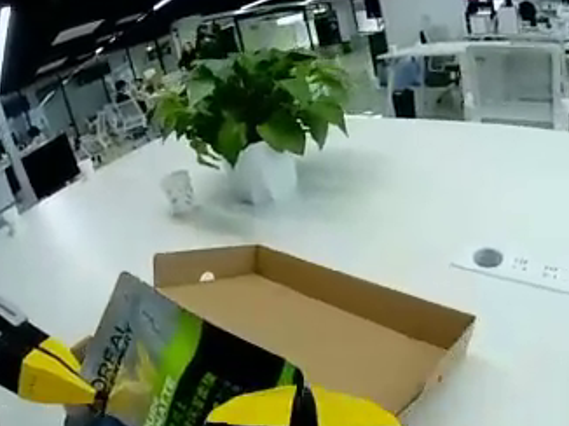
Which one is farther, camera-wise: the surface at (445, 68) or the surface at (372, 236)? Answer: the surface at (445, 68)
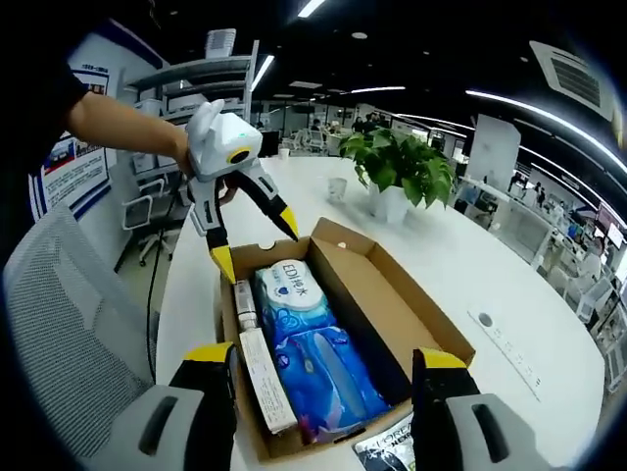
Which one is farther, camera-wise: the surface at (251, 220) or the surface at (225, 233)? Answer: the surface at (251, 220)
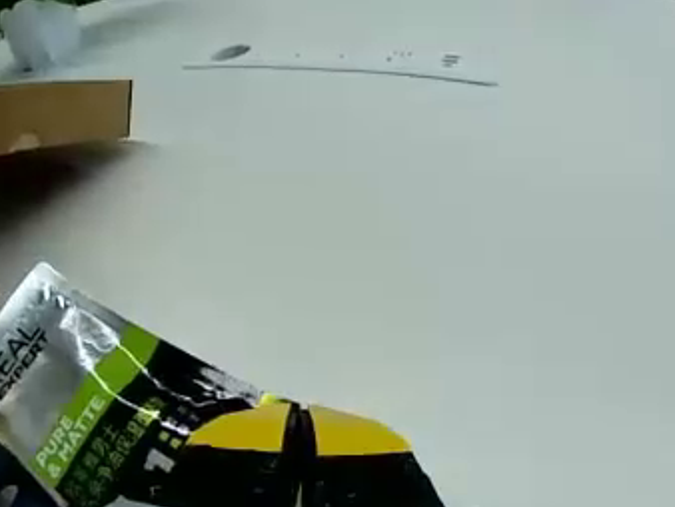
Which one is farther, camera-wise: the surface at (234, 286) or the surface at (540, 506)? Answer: the surface at (234, 286)
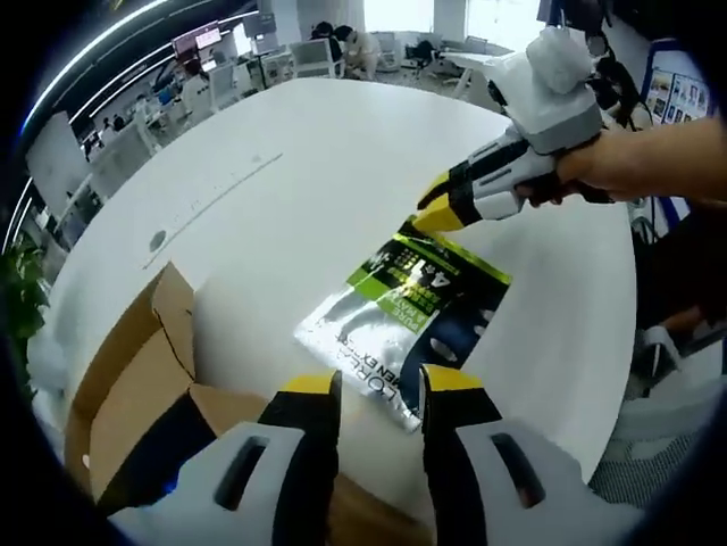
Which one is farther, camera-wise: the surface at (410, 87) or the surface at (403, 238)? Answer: the surface at (410, 87)
